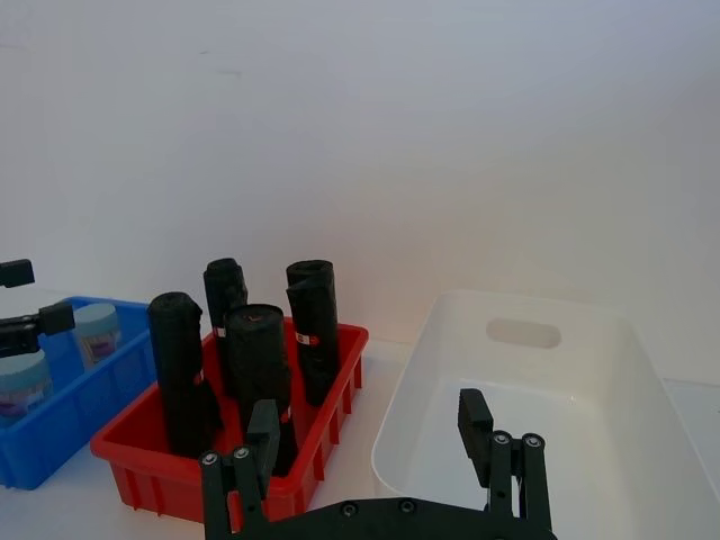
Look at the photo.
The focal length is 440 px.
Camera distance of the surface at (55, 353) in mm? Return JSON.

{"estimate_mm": 571}

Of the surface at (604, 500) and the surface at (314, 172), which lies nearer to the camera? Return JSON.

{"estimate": "surface at (604, 500)"}

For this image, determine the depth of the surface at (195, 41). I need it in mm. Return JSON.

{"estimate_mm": 545}

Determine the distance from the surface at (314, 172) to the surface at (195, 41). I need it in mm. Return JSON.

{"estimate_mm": 218}

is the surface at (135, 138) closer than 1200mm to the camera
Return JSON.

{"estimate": true}

